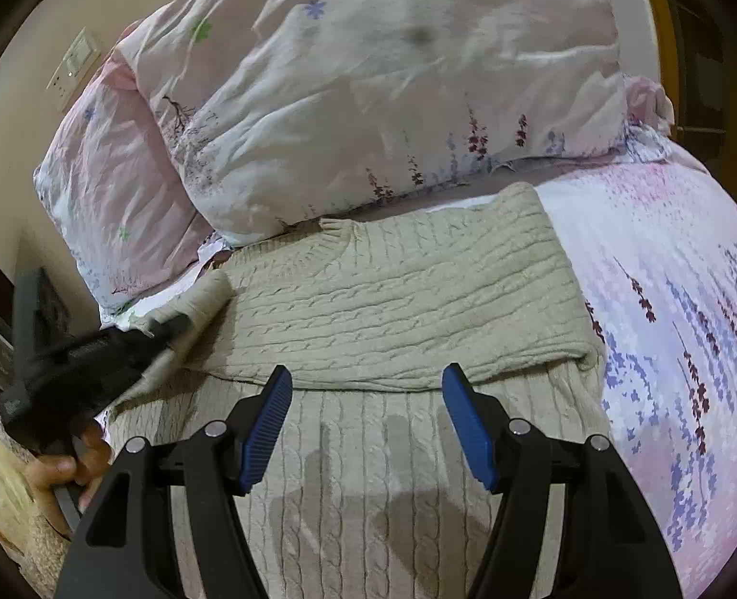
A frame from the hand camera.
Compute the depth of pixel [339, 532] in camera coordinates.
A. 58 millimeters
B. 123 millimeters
B
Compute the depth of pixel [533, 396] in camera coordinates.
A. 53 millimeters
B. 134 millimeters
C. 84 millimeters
B
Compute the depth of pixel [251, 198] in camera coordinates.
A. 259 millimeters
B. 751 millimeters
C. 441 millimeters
A
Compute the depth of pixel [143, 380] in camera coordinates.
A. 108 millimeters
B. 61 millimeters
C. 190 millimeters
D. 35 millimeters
C
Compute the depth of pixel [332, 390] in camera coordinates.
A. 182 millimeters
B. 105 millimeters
A
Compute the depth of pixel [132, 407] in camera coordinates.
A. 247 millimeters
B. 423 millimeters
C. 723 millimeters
A
